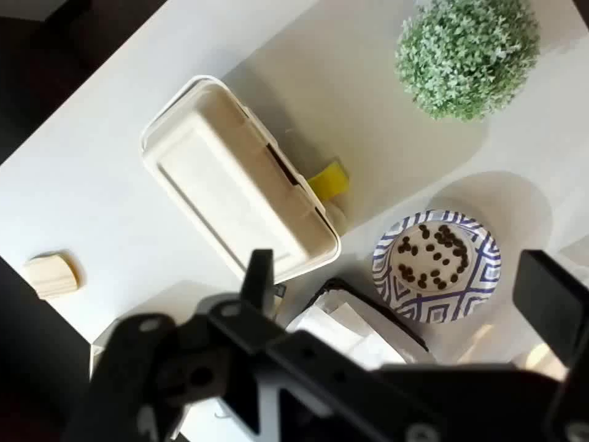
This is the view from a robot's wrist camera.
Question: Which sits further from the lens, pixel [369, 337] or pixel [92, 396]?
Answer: pixel [369, 337]

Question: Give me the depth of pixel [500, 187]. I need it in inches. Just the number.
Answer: 20.8

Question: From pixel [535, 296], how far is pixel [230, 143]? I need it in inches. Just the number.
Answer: 13.9

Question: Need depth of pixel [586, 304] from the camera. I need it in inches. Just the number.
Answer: 4.8

